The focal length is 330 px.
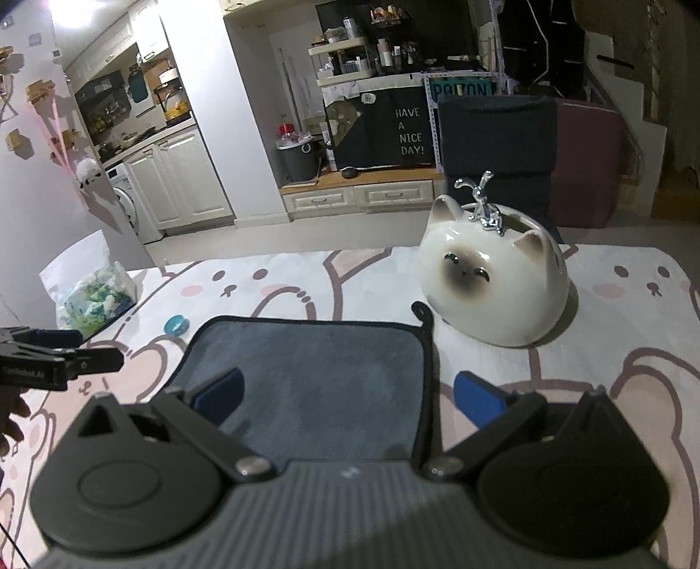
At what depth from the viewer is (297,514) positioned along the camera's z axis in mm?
44

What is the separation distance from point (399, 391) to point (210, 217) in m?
2.487

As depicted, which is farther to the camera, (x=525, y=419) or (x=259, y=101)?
(x=259, y=101)

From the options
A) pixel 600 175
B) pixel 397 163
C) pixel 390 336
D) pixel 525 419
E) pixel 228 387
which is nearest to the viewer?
pixel 525 419

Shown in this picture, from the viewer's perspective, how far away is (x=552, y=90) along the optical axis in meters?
1.198

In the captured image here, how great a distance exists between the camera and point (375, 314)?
0.379 m

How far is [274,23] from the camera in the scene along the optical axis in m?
1.594

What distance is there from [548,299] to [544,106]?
84.3cm

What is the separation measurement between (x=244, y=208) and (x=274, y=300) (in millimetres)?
2022

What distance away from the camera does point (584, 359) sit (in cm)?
26.7

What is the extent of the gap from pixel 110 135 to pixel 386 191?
113.54 inches

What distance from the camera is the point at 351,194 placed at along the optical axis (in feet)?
6.522

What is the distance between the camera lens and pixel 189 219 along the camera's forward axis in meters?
2.429

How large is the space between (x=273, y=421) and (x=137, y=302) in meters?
0.421

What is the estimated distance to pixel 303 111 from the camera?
208.1 cm

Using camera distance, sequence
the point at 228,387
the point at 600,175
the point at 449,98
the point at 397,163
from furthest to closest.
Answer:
the point at 397,163
the point at 600,175
the point at 449,98
the point at 228,387

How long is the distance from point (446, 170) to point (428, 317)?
75.4 centimetres

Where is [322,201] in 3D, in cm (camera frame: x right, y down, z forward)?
(-18.1, -63.3, 206.6)

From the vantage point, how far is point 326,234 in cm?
198.6

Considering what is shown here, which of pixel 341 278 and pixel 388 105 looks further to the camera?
pixel 388 105

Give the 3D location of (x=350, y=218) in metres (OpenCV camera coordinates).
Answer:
(0.006, -0.514, 2.063)

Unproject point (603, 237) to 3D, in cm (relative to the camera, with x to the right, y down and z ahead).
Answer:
(148.1, -35.3, 145.4)

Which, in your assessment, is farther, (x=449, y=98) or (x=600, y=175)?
(x=600, y=175)
